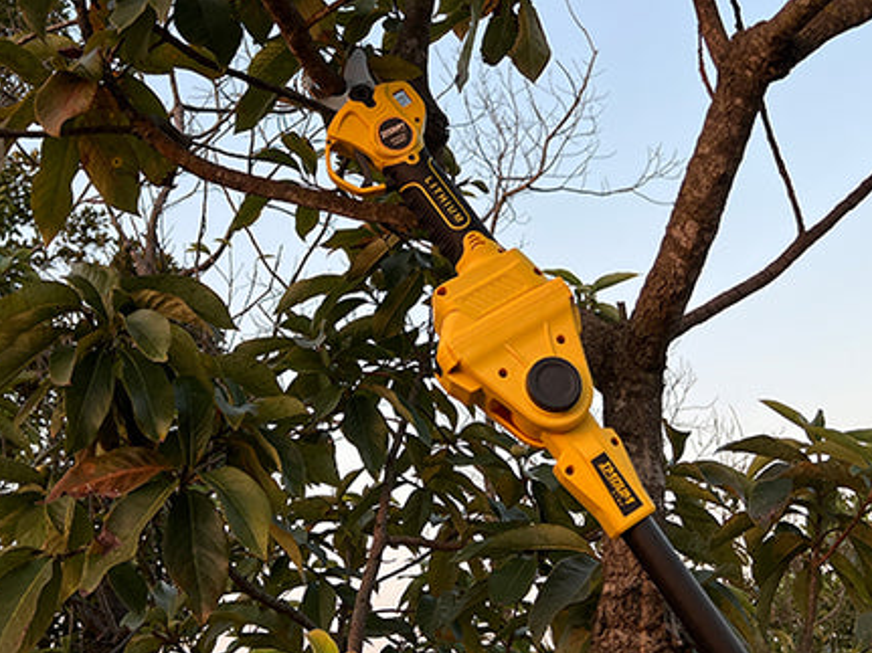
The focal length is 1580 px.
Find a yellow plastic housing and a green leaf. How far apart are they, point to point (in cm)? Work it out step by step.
Yellow plastic housing: at (502, 360), depth ≈ 153.9 cm
Green leaf: at (197, 550), depth ≈ 160.9 cm
Offset across the image ≈ 36.8 cm
Depth offset = 160.9 - 153.9 = 7.0 cm
Total distance = sqrt(offset across the image^2 + depth offset^2) = sqrt(36.8^2 + 7.0^2) = 37.5 cm
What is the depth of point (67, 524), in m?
1.640
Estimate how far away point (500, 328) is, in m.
1.541
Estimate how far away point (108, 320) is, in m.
1.657
